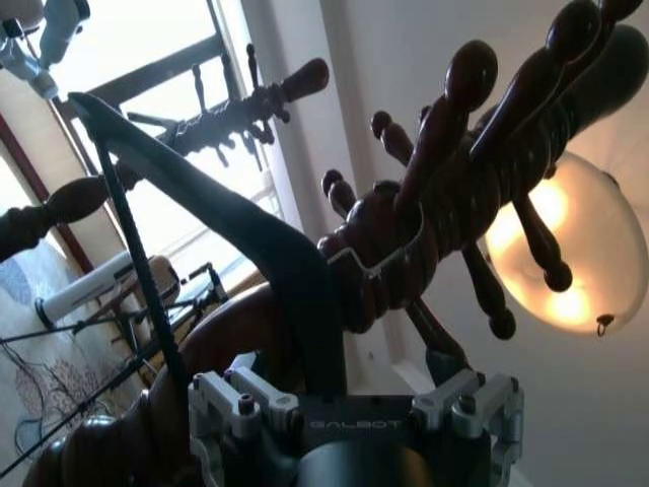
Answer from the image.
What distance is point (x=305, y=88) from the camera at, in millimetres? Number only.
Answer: 1010
